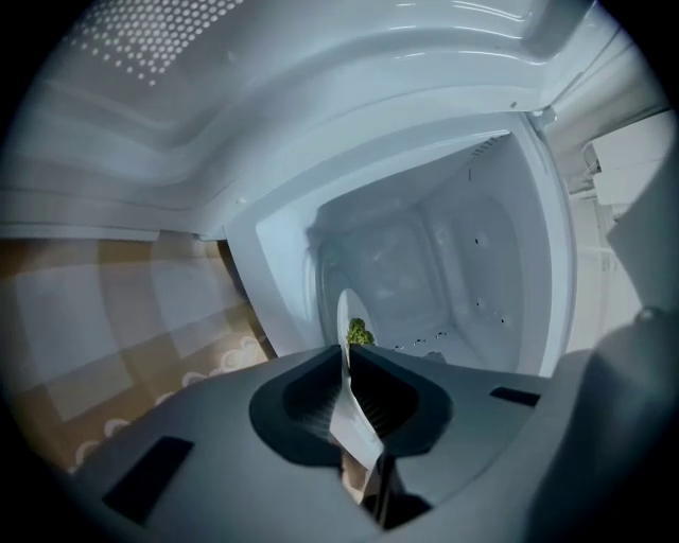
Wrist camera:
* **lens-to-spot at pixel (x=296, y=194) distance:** 83mm
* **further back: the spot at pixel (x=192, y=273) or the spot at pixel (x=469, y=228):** the spot at pixel (x=469, y=228)
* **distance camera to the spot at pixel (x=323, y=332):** 122mm
